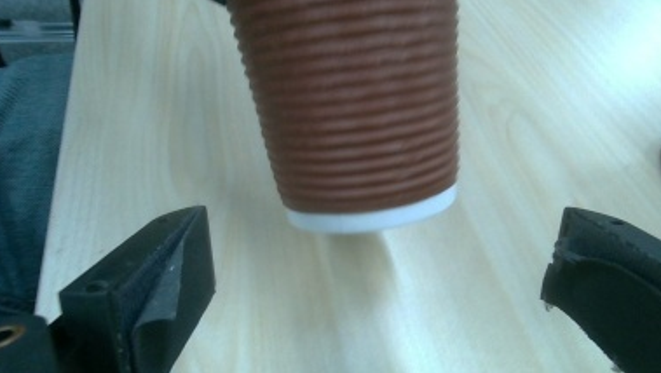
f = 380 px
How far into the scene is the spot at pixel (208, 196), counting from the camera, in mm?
180 mm

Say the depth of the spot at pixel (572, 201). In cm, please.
20.7 cm

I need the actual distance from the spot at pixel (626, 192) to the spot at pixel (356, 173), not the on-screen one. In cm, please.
20.3 cm

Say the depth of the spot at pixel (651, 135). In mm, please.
250 mm

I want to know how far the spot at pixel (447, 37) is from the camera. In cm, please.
10.2 cm

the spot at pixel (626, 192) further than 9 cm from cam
Yes

